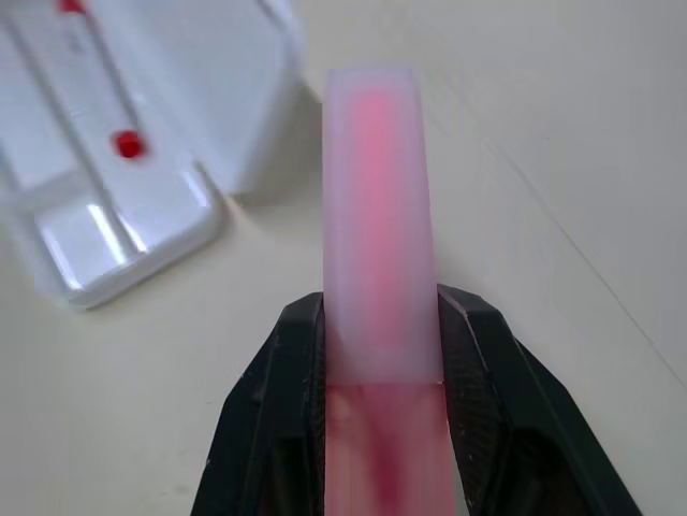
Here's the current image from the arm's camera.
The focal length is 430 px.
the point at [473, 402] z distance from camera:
7 cm
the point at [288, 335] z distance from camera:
7 cm
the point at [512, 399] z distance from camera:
6 cm
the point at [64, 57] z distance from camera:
23 cm
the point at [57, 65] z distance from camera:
23 cm
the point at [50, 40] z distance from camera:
23 cm
